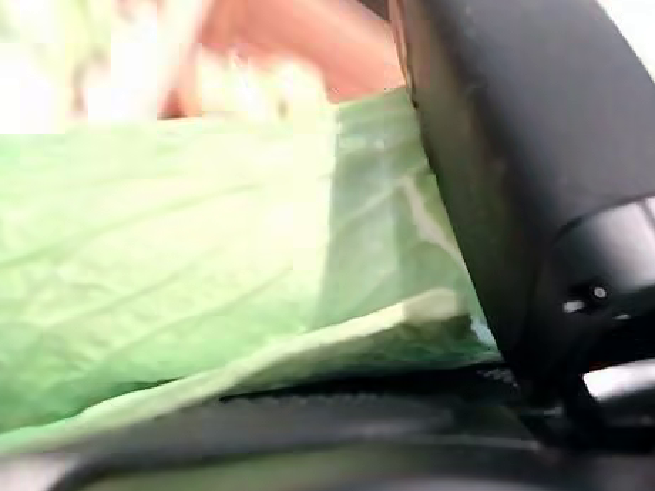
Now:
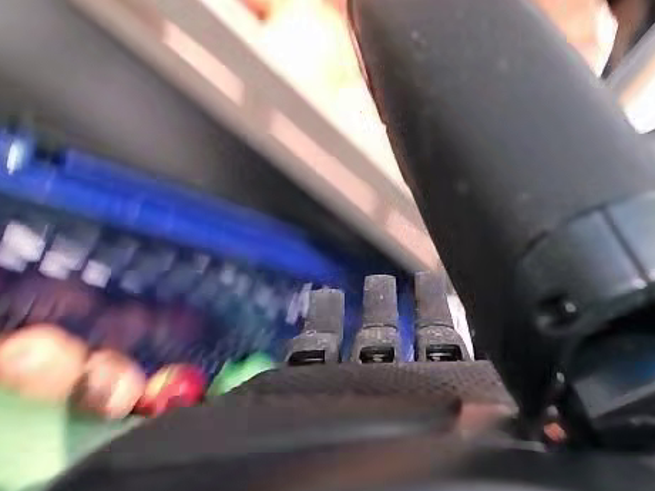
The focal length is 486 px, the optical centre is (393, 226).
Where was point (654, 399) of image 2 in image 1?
on the gripper
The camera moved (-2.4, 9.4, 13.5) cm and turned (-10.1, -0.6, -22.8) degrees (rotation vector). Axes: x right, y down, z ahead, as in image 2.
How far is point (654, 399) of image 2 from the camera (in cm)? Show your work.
Same point in image 1: it moves with the camera, so can't triangulate
Estimated depth ≈ 5.8 cm
